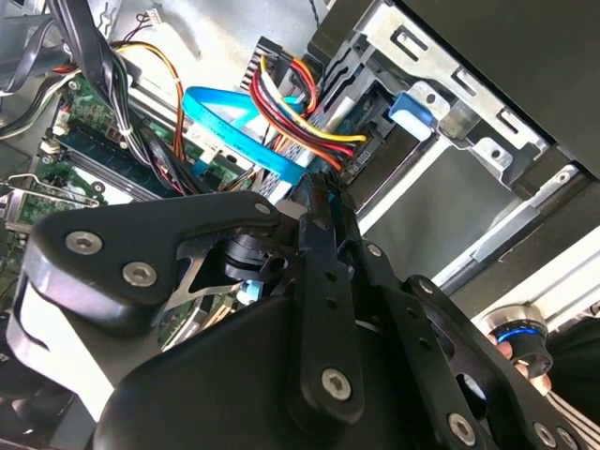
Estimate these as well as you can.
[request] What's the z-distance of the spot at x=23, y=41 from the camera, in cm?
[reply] ~19.6 cm
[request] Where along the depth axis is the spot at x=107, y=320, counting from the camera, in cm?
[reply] ~6.5 cm
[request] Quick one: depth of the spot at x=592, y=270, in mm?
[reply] ~376 mm
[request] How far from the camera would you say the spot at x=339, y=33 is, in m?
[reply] ~0.114 m
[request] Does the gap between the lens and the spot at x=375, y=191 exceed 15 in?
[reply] No
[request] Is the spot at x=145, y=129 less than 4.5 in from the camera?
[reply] No
